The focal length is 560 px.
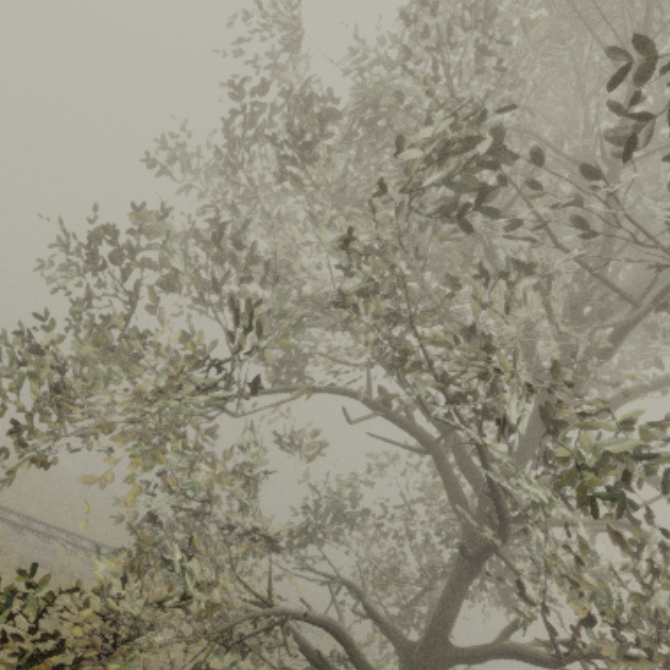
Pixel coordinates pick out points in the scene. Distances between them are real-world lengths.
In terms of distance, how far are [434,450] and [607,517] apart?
13.5ft

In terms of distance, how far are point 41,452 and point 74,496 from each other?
31532mm

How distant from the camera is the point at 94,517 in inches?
1197

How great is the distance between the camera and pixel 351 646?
7909 mm

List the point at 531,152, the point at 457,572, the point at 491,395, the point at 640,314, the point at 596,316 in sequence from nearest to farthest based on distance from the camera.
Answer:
the point at 531,152 → the point at 491,395 → the point at 640,314 → the point at 457,572 → the point at 596,316

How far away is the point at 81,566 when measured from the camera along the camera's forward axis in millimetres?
17861

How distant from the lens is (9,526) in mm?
16935

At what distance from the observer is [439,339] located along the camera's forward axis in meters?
5.97

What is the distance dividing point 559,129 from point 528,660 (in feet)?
27.2

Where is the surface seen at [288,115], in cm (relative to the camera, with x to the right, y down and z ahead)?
(-68, -287, 788)

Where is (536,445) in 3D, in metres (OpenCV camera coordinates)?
(3.11, 1.80, 9.31)

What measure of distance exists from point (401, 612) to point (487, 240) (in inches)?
396

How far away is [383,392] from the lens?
801 centimetres

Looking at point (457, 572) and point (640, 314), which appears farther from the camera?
point (457, 572)

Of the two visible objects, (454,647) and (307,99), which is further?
(454,647)

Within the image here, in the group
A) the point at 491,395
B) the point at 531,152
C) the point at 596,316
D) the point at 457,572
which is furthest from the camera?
the point at 596,316

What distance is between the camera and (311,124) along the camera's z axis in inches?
299

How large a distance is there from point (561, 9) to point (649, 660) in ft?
31.2

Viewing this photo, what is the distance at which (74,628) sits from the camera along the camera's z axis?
5.01 meters

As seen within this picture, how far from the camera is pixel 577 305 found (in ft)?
29.7

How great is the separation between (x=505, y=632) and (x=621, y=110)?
6798 millimetres

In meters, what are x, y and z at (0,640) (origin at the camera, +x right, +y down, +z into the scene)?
(-3.33, 3.06, 4.91)
